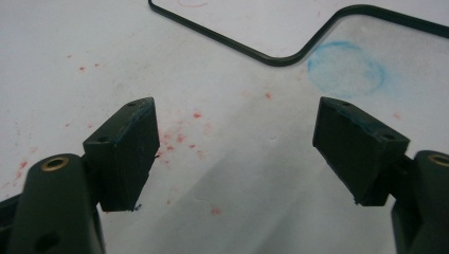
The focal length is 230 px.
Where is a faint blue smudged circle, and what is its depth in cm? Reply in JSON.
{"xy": [346, 74], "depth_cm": 14.3}
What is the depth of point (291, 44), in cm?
15.8
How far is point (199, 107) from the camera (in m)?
0.14
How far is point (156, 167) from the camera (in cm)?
12.8
